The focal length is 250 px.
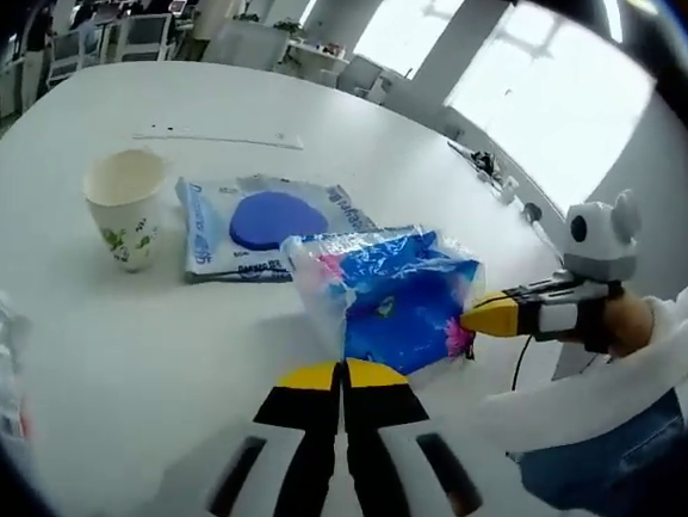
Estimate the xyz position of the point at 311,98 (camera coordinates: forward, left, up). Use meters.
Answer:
(0.642, 0.096, 0.478)

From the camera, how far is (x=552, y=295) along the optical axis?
0.500 ft

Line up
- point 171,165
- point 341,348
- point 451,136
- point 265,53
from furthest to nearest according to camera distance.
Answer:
point 451,136 > point 265,53 > point 171,165 > point 341,348

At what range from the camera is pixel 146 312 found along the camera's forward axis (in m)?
0.149

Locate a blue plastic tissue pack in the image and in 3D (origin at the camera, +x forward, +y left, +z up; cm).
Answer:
(396, 305), at (15.7, -3.4, -3.0)

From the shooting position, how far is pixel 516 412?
0.784 ft

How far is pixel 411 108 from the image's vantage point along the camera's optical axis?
244.6 cm

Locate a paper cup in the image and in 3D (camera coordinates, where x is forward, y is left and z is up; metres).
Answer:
(126, 209), at (0.113, 0.138, 0.029)

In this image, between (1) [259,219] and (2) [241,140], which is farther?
(2) [241,140]

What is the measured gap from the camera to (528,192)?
5.407 feet

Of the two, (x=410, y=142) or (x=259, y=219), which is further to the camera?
(x=410, y=142)

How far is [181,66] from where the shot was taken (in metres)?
0.488

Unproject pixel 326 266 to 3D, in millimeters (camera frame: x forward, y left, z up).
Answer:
(135, 10, -4)

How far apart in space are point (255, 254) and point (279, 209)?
66 millimetres

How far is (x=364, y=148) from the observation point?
1.730 ft

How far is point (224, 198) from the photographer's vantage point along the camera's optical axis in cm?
23.7

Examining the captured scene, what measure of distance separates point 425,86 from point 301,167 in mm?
2832

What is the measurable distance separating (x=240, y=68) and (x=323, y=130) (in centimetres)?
50.4

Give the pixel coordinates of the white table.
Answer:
[95, 324]

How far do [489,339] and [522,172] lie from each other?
81.64 inches
